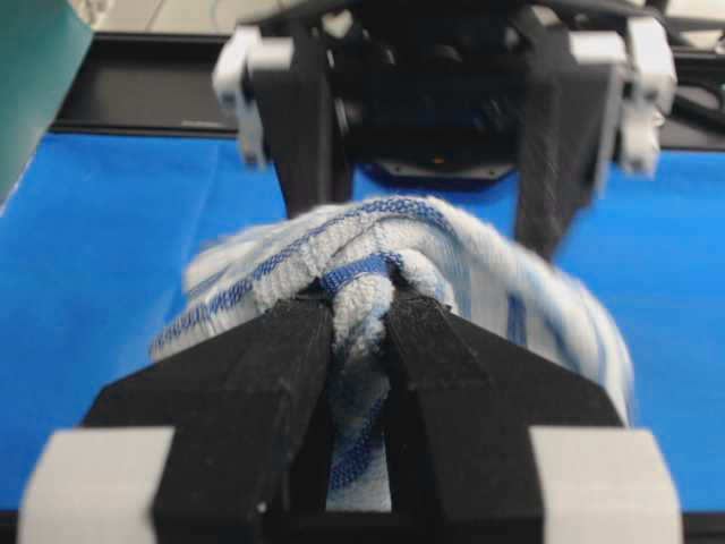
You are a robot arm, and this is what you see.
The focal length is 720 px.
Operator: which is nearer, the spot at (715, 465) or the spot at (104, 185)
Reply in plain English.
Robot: The spot at (715, 465).
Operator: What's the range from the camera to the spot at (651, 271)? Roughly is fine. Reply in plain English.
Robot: Depth: 0.55 m.
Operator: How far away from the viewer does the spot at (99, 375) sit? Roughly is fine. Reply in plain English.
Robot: Somewhere near 0.49 m.
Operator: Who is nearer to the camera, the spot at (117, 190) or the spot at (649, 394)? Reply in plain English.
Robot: That's the spot at (649, 394).
